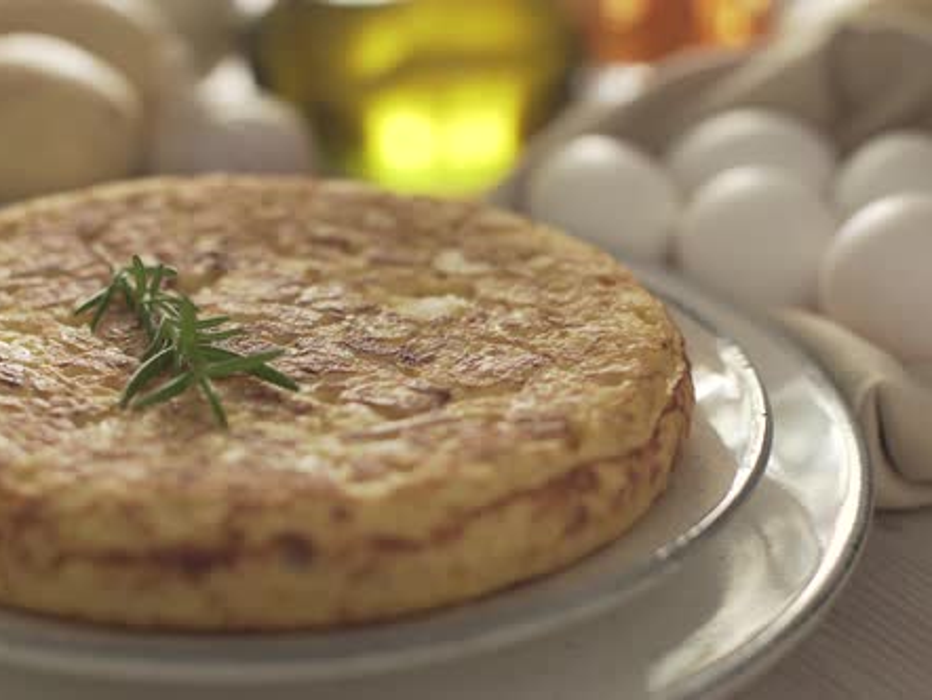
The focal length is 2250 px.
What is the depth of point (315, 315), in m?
0.576
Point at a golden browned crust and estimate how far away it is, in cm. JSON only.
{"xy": [300, 488], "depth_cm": 48.9}
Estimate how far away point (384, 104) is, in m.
0.780
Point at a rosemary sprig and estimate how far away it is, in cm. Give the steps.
Location: (178, 342)
Opposite edges: (104, 287), (294, 391)
Size in the image = √((294 - 104)² + (391 - 287)²) = 217 px
True size ≈ 5.2 cm
Distance = focal length · true size / size in the image = 2250 · 5.2 / 217 = 53.9 cm
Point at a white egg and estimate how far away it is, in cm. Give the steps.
Location: (755, 237)
Opposite edges: (677, 226), (825, 247)
Size in the image = √((825 - 677)² + (247 - 226)²) = 149 px
True size ≈ 4.5 cm
Distance = focal length · true size / size in the image = 2250 · 4.5 / 149 = 68.0 cm
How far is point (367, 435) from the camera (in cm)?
51.4
